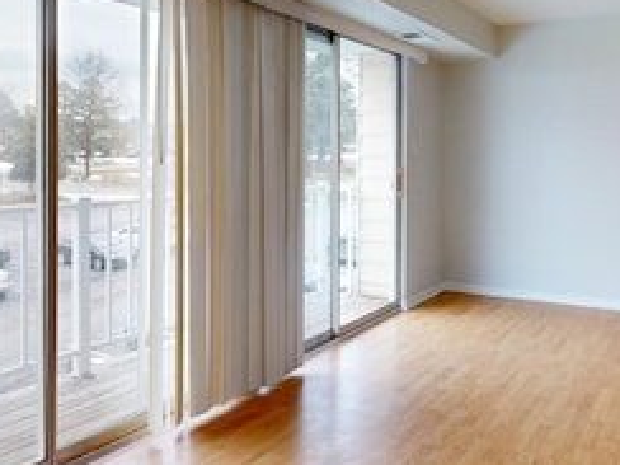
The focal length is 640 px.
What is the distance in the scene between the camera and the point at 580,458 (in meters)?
2.54

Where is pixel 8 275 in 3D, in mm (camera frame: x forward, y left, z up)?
(3079, 1330, -191)

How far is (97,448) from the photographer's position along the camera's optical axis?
2833mm

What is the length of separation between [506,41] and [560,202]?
1519 millimetres

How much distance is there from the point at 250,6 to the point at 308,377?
2.08 metres

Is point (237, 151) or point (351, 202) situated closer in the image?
point (237, 151)

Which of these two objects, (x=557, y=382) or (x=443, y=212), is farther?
(x=443, y=212)

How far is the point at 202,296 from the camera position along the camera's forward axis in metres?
3.10

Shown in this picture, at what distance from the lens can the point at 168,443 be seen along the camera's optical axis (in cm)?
291

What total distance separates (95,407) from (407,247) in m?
2.96

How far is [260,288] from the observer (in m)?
3.49

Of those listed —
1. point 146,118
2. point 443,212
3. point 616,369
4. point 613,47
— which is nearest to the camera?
point 146,118

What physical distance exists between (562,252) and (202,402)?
363cm

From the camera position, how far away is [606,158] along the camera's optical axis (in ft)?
16.8

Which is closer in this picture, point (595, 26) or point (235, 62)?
point (235, 62)

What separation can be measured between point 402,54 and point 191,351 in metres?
3.07

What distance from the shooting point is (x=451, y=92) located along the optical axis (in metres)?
5.88

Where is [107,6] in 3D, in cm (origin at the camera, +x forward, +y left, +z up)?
(301, 89, 103)

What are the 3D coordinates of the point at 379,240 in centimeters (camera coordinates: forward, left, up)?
(553, -65, -6)

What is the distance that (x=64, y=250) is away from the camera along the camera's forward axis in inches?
137

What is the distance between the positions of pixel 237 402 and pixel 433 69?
3.65m

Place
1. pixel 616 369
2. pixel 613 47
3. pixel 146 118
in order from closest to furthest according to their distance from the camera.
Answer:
1. pixel 146 118
2. pixel 616 369
3. pixel 613 47

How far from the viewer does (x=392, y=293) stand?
17.9 ft
